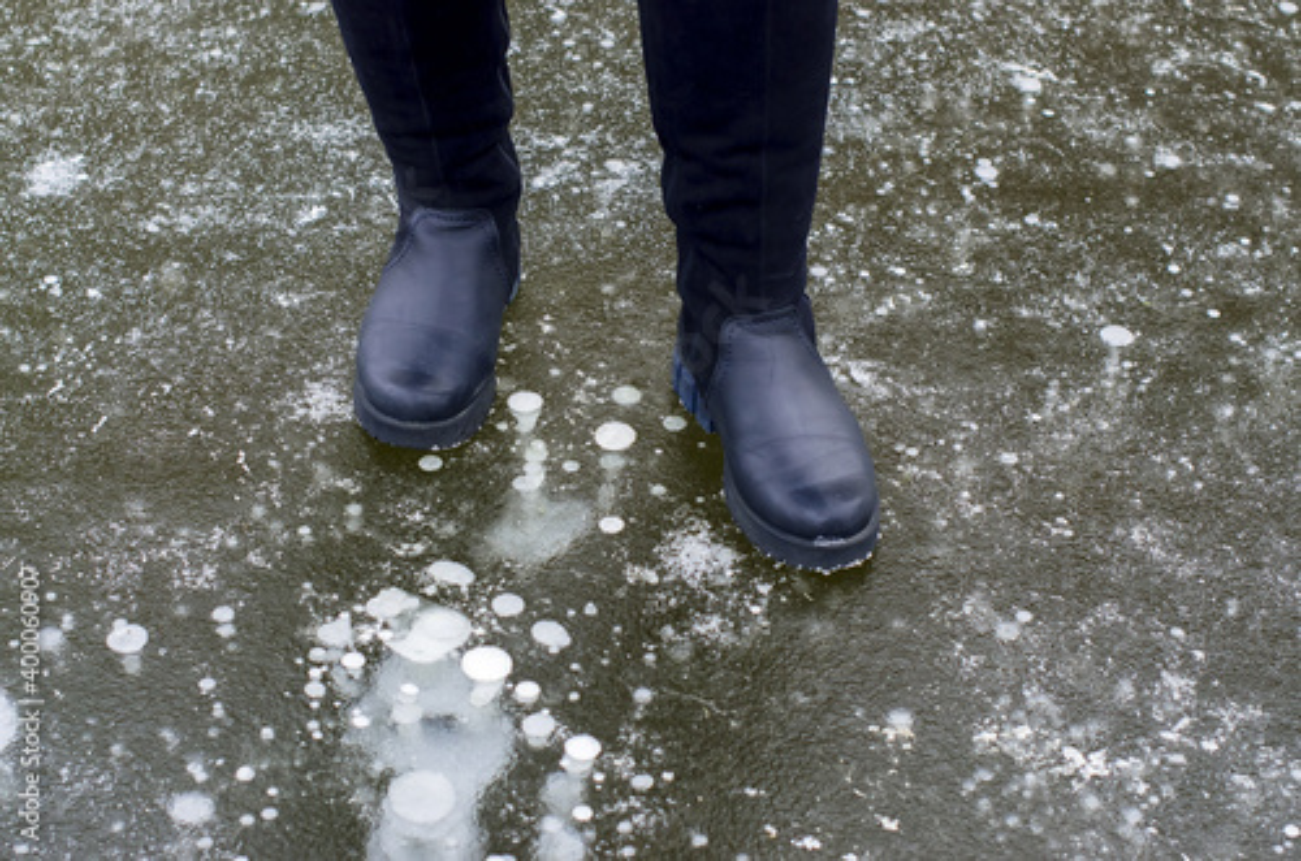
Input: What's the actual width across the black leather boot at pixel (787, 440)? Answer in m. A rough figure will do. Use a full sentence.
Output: The estimated width of the black leather boot at pixel (787, 440) is 0.10 m.
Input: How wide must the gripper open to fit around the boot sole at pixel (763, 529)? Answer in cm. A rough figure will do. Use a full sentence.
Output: For the boot sole at pixel (763, 529), the width is 9 cm.
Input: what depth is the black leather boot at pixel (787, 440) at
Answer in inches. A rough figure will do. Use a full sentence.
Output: In this image, the depth of the black leather boot at pixel (787, 440) is roughly 56 in.
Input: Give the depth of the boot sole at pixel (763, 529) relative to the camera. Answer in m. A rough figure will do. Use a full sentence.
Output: The depth of the boot sole at pixel (763, 529) is 1.42 m.
